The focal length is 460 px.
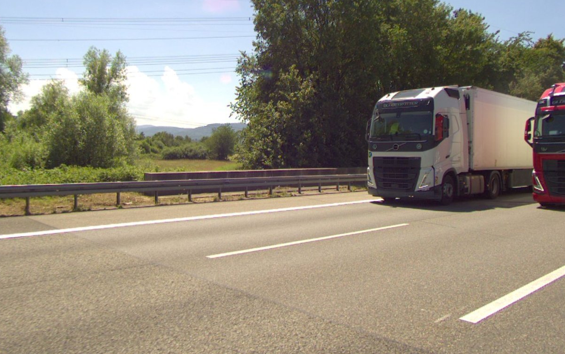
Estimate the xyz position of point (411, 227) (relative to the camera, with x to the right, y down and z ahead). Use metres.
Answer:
(2.73, 1.02, 10.43)

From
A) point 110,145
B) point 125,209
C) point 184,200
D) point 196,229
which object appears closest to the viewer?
point 196,229

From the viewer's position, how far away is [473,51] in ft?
122

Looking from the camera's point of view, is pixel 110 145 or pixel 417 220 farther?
pixel 110 145

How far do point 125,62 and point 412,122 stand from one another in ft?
126

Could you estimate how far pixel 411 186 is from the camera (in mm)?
15960

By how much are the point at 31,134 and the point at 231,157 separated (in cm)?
2059

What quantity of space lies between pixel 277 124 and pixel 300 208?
1347 cm

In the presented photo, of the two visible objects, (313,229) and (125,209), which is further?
(125,209)

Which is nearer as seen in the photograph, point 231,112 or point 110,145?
point 110,145

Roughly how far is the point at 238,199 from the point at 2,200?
741 cm

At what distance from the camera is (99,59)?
45509 mm

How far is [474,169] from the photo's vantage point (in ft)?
63.0

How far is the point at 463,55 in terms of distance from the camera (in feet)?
124

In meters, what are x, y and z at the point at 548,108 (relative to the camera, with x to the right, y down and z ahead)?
(8.20, -2.07, 15.48)

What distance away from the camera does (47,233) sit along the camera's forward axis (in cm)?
853

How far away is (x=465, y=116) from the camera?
16755 mm

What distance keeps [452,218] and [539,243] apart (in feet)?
10.8

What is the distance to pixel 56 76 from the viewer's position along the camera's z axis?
50190 millimetres

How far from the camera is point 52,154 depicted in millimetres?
29595

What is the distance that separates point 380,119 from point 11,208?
40.2ft

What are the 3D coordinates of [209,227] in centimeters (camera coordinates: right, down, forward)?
(-154, 102, 965)

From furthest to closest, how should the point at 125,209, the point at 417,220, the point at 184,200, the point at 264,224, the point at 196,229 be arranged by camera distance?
the point at 184,200, the point at 125,209, the point at 417,220, the point at 264,224, the point at 196,229
